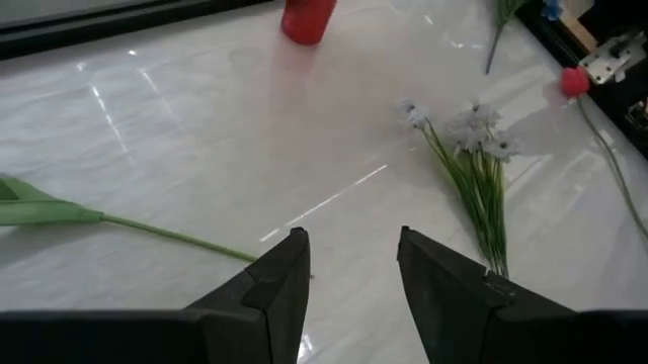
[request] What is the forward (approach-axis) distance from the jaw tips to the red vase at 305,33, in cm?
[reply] 31.3 cm.
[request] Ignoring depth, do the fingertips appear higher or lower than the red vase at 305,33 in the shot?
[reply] Lower.
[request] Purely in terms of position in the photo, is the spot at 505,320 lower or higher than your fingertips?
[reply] Lower.
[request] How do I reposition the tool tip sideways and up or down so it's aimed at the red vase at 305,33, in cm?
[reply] 3.6 cm to the left, 9.1 cm up.
